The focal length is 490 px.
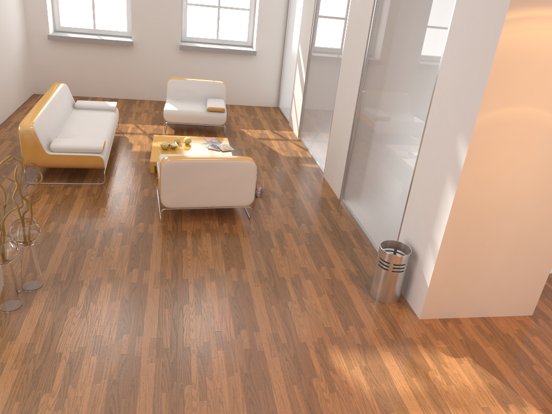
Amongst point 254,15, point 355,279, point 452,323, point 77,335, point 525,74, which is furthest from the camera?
point 254,15

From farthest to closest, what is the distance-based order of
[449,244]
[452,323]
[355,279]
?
[355,279] → [452,323] → [449,244]

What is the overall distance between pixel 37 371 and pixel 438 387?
2503 millimetres

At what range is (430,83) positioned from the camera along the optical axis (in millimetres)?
3732

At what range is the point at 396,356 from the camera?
11.1 ft

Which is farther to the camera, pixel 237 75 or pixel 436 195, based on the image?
pixel 237 75

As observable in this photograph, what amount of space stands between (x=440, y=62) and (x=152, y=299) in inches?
108

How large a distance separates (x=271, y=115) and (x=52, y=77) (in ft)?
12.4

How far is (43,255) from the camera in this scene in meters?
4.06

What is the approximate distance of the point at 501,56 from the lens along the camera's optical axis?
9.70 ft

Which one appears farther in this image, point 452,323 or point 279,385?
point 452,323

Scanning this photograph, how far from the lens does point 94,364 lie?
305cm

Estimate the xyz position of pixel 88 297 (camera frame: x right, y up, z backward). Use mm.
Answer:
(-1390, -669, -3637)

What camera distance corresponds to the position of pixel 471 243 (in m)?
3.56

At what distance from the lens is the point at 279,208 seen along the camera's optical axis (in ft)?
17.5

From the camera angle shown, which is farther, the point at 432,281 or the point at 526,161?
the point at 432,281

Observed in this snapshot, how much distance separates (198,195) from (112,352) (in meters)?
1.90

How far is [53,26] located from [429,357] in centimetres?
800

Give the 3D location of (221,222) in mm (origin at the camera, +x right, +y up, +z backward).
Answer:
(-545, -155, -4901)

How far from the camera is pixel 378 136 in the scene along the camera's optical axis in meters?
4.66

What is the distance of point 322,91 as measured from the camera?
6.49m

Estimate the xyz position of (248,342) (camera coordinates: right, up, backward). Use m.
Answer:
(-0.19, -0.93, -3.37)

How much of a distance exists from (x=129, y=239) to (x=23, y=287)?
1.02 meters
